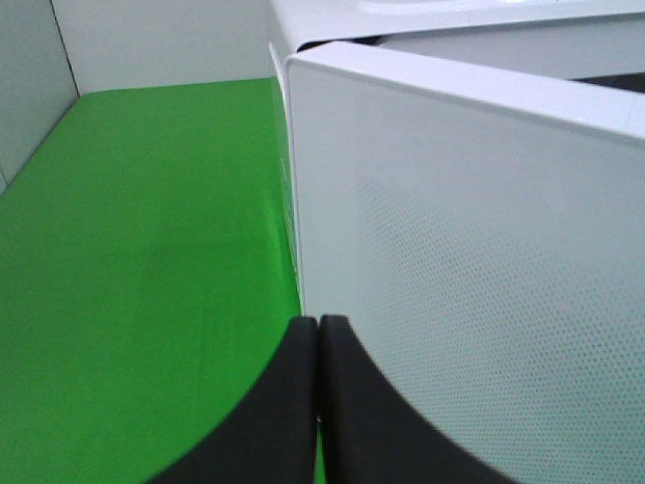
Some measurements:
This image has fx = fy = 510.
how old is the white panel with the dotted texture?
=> Can't tell its age from the photo.
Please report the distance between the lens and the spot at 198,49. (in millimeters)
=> 896 mm
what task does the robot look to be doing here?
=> The task isn't clear, since the view only shows the gripper in front of a white panel and a green surface with nothing visibly being handled.
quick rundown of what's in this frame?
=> A dark pointed gripper comes up from the bottom edge, with a large white panel with a fine dotted texture on the right, a flat green surface on the left, and pale walls behind.
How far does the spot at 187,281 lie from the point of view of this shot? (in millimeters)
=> 480 mm
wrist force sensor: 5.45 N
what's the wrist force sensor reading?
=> The wrist force sensor reads 5.45 N.
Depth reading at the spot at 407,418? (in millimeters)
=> 78 mm
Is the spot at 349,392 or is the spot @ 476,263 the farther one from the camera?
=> The spot @ 476,263
